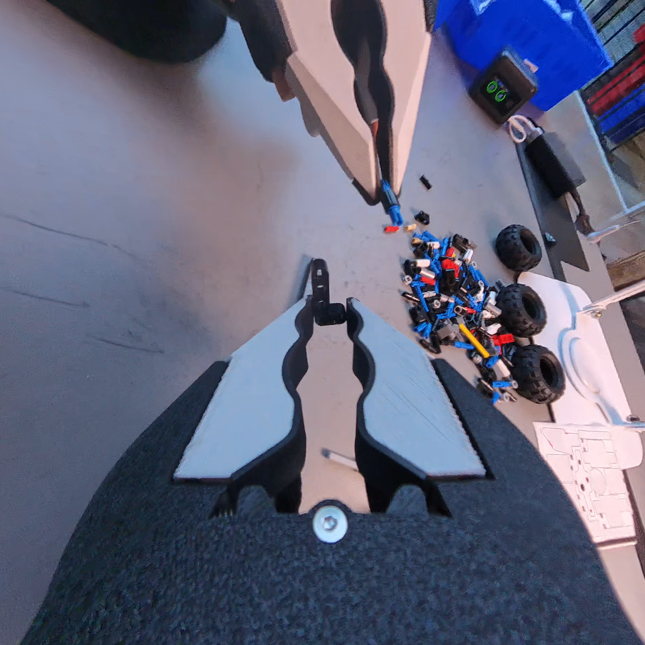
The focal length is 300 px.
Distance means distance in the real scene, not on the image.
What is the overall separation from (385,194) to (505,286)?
23.5cm

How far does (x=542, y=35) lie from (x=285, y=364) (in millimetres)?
676

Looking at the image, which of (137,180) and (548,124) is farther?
(548,124)

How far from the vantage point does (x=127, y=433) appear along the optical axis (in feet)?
0.48

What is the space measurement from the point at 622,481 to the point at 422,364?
1.227 ft

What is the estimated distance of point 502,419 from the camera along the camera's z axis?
0.07 m

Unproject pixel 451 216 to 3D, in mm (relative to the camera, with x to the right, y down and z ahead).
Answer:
(144, -117, 328)

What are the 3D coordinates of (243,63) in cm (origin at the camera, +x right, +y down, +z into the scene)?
(-6.5, -21.7, 26.2)

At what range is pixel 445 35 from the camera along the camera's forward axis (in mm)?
490

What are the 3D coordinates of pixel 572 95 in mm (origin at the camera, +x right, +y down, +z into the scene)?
(3013, -2719, 3565)

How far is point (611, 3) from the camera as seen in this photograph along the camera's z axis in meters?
3.61

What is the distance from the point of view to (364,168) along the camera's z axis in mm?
136

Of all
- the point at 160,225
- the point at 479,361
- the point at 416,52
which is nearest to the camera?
the point at 416,52

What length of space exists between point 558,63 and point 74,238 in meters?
0.74

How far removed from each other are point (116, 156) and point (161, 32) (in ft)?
0.35

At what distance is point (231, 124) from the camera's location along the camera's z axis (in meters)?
0.24

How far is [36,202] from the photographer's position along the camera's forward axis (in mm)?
162

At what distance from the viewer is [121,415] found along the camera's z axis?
14.6cm

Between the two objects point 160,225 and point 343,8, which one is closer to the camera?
point 343,8

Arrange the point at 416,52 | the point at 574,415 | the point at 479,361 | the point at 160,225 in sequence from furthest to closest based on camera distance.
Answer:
the point at 574,415 → the point at 479,361 → the point at 160,225 → the point at 416,52

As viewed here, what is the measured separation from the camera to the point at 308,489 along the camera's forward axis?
0.560 feet

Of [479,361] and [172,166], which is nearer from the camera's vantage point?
[172,166]

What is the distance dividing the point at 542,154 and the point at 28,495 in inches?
26.67
